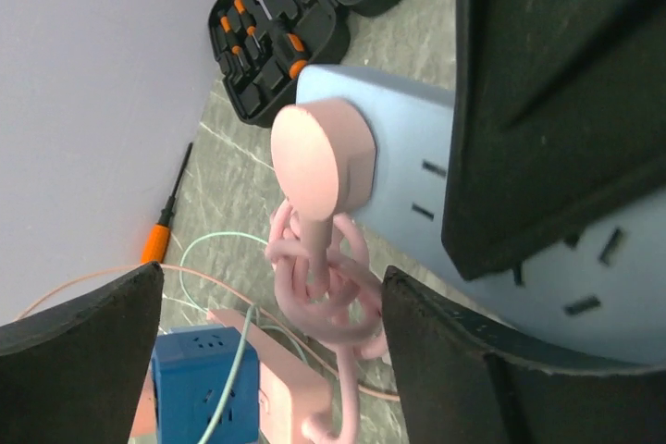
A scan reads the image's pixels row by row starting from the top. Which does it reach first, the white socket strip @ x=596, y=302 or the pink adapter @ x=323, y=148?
The pink adapter

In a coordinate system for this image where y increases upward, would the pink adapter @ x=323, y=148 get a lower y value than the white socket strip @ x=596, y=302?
No

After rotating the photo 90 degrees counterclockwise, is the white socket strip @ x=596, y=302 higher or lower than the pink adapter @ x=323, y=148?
Higher

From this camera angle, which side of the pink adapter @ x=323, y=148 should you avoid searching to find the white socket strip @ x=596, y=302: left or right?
Left

